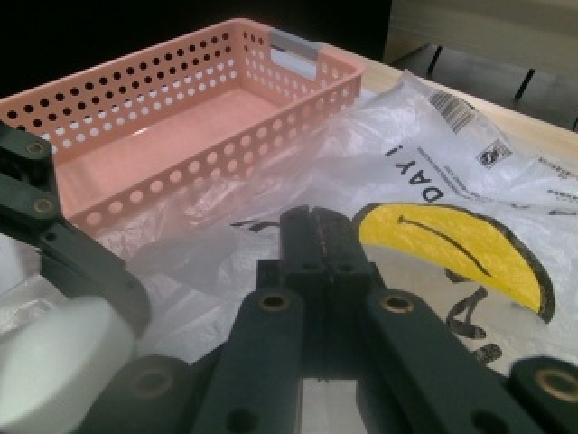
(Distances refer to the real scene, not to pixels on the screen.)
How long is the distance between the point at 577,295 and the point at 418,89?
7.39 inches

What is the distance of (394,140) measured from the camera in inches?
12.26

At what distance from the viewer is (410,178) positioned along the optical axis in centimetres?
30.7

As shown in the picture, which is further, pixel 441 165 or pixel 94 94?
pixel 94 94

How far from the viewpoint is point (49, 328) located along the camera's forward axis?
108mm

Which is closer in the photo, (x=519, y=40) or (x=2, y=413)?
(x=2, y=413)

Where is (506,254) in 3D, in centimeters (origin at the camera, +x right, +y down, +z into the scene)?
(13.5, 2.3, 24.7)

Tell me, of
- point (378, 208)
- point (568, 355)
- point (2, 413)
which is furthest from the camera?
point (378, 208)

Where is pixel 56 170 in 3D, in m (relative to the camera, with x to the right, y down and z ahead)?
(-0.247, -0.049, 0.408)

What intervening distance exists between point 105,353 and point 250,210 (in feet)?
0.728

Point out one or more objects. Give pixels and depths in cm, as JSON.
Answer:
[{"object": "small square symbol", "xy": [490, 156], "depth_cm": 30.8}, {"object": "barcode", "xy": [456, 109], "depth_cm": 30.9}, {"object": "plastic bag", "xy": [472, 181], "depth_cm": 30.8}]

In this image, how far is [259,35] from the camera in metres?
0.433

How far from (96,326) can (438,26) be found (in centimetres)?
169.8

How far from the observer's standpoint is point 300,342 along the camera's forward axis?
0.060 m

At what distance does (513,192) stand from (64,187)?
0.406 m

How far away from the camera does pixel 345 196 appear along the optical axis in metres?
0.311

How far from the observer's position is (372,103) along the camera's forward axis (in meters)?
0.332

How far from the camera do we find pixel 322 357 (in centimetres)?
8.1
